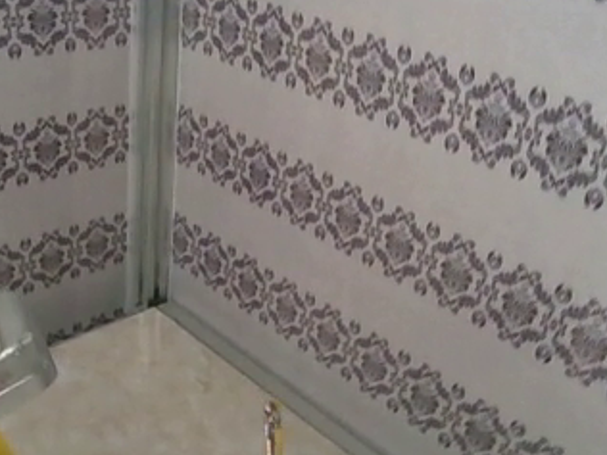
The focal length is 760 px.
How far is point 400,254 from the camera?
26.48 inches

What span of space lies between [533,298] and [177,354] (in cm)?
40.1

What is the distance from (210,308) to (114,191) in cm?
17.7

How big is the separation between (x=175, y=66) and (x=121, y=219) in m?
0.198

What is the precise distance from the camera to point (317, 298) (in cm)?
76.0

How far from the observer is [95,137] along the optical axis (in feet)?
2.676

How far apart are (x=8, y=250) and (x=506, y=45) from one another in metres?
0.544

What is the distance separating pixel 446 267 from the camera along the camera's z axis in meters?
0.641

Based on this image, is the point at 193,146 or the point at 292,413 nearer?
the point at 292,413

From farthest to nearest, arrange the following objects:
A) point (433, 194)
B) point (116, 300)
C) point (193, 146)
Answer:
point (116, 300) > point (193, 146) > point (433, 194)

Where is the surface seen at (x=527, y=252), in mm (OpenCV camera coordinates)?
(171, 19, 586)

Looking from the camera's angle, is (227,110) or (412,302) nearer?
(412,302)

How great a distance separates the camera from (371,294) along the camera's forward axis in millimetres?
708

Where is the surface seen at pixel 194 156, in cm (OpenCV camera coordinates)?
(-12.1, -7.9, 84.3)

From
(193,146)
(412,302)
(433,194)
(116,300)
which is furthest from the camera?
(116,300)

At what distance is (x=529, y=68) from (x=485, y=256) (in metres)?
0.153

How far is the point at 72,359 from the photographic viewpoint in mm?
792

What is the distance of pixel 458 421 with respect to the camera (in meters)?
0.673

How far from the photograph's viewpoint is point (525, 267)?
1.936ft

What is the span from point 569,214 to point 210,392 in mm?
403

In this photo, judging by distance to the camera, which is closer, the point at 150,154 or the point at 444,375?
the point at 444,375

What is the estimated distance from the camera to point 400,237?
66.8 centimetres

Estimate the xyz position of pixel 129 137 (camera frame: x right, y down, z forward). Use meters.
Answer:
(-0.197, -0.102, 0.851)
